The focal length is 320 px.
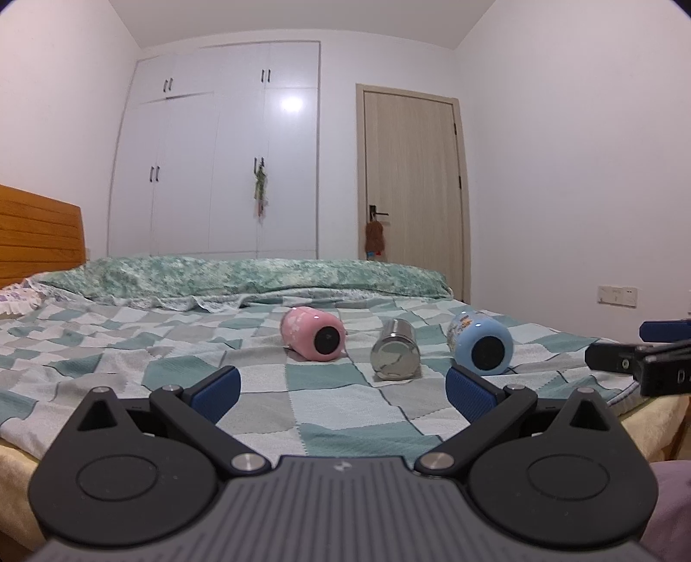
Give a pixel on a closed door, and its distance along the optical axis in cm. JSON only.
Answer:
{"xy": [410, 190], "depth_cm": 238.1}

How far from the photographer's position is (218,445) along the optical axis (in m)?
0.065

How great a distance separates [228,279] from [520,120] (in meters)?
2.015

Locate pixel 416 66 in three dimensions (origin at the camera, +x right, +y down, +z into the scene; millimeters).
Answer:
(630, -1971, 2322)

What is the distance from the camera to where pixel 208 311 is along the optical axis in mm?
957

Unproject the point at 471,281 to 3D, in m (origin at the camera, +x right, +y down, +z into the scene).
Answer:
(1.035, -0.063, 2.501)

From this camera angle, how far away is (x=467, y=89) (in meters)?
2.285

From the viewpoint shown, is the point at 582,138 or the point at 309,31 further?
the point at 309,31

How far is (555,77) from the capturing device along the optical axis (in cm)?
128.7

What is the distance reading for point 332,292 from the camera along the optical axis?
1098 mm

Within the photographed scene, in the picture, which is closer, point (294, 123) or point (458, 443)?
point (458, 443)

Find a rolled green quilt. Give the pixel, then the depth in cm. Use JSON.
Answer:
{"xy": [242, 277], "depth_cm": 113.7}

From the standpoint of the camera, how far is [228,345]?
525mm

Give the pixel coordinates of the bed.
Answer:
(130, 346)

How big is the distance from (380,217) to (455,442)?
93.47 inches

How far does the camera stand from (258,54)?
2129mm

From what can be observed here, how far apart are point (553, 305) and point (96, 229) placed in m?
3.180

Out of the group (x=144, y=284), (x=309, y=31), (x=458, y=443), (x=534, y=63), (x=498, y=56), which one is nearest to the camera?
(x=458, y=443)

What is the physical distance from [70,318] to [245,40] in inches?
104.35

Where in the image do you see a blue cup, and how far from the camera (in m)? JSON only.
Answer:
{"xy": [482, 347], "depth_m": 0.374}

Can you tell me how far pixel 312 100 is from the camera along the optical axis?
2.228 m

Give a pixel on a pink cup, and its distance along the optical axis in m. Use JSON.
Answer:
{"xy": [312, 333], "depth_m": 0.489}

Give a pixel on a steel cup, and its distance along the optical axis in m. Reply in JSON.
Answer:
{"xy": [395, 356], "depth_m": 0.399}
